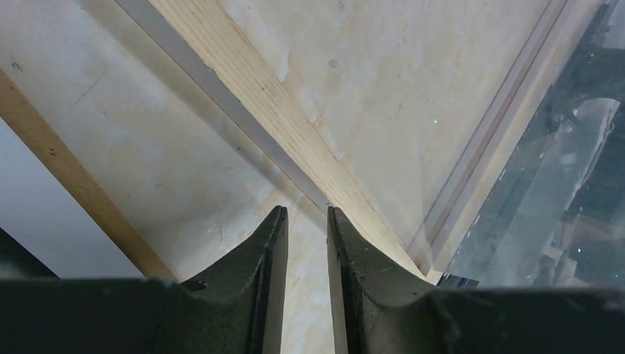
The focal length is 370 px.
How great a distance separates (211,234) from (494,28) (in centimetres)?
26.4

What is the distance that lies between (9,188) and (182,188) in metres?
0.05

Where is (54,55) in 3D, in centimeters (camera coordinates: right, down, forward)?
(-6.7, -3.1, 9.2)

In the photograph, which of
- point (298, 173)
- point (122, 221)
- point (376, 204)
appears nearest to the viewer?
point (122, 221)

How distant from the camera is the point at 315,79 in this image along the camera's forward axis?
0.16 meters

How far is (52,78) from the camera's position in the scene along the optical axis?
94 millimetres

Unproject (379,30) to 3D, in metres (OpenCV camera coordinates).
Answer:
(0.034, -0.074, 0.183)

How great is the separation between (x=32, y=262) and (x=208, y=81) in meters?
0.07

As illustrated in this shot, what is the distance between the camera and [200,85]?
0.12 metres

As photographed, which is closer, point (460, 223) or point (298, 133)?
point (298, 133)

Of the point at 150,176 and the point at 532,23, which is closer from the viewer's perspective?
the point at 150,176

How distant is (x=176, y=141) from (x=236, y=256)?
0.05 m

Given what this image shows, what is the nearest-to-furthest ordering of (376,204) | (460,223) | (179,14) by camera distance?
1. (179,14)
2. (376,204)
3. (460,223)

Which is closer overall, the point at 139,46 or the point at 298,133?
the point at 139,46

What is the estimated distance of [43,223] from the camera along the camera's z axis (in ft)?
0.33

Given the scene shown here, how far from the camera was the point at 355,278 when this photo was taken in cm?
8.1

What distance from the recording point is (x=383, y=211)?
0.809ft

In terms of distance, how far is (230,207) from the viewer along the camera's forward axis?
15.1cm

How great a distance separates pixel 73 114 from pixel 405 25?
0.543 ft

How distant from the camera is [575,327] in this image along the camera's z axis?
3.2cm

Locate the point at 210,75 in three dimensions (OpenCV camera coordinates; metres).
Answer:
(-0.035, -0.034, 0.123)

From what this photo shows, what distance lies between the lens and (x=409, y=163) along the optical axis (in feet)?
0.83

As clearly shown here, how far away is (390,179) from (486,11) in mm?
145
